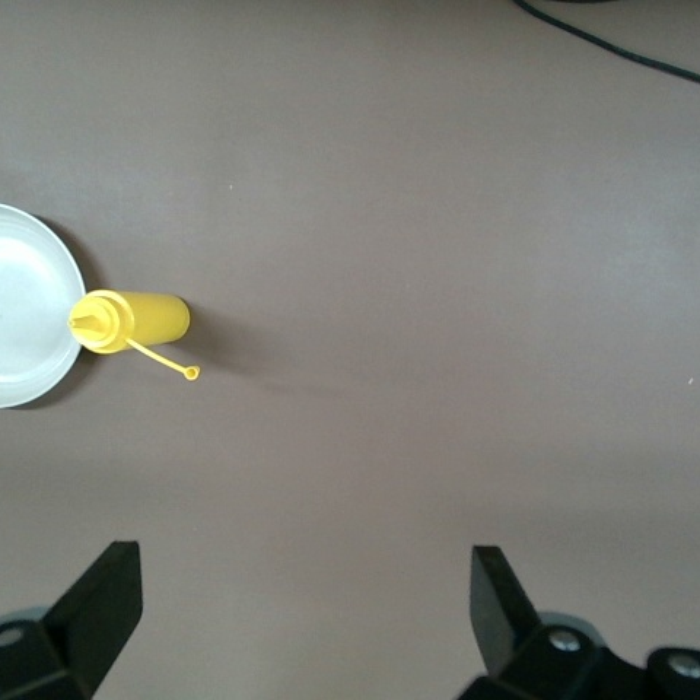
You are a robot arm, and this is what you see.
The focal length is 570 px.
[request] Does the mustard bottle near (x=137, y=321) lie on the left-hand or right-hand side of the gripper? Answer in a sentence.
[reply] To bring the tool in line with the mustard bottle near (x=137, y=321), nudge it left.
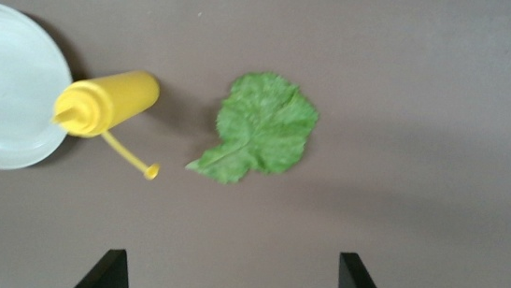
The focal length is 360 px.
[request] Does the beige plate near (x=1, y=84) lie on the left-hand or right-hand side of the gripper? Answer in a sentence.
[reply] To bring the tool in line with the beige plate near (x=1, y=84), nudge it left.
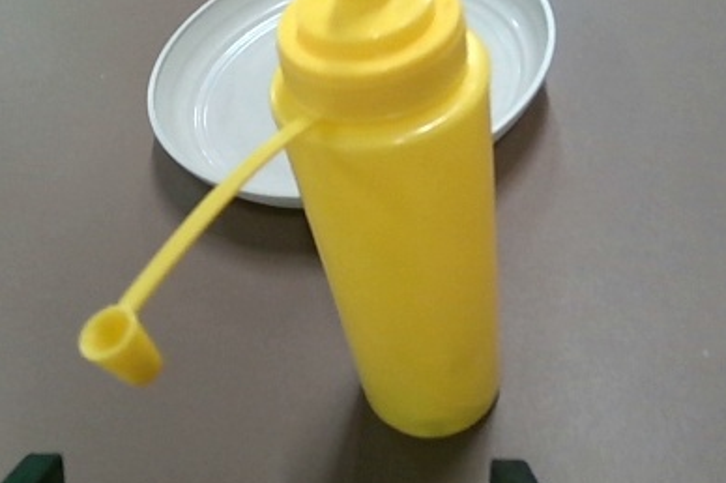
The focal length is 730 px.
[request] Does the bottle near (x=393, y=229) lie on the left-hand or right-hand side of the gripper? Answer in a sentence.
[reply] To bring the tool in line with the bottle near (x=393, y=229), nudge it right.
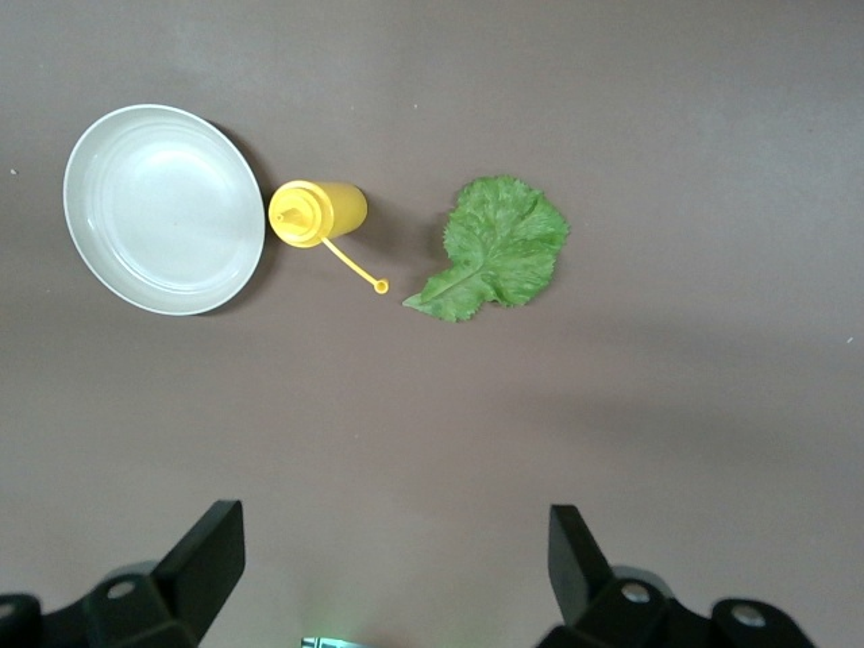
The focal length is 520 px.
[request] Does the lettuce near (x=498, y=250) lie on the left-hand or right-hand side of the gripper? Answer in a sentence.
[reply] To bring the tool in line with the lettuce near (x=498, y=250), nudge it right.
